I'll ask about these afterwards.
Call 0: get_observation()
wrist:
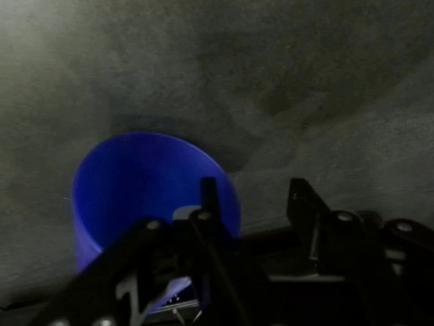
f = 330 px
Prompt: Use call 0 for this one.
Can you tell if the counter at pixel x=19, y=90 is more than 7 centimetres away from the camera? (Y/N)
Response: Y

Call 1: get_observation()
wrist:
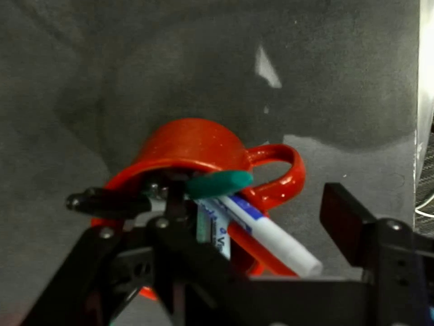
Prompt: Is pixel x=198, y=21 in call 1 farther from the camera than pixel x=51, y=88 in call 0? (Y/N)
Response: Y

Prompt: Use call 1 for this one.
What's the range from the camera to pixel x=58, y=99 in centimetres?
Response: ~22.2 centimetres

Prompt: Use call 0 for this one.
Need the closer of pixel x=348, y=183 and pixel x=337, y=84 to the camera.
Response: pixel x=337, y=84

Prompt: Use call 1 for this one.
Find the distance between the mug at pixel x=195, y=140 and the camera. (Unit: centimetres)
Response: ~18.4 centimetres

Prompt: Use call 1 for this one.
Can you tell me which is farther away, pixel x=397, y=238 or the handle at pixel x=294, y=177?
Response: the handle at pixel x=294, y=177

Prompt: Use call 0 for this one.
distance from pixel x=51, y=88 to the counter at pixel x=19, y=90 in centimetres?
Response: ~1.5 centimetres

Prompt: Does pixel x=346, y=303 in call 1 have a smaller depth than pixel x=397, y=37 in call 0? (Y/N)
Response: Y

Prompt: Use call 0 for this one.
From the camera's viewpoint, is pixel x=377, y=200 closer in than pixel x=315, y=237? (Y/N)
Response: N

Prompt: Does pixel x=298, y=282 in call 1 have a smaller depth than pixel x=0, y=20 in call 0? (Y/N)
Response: Y

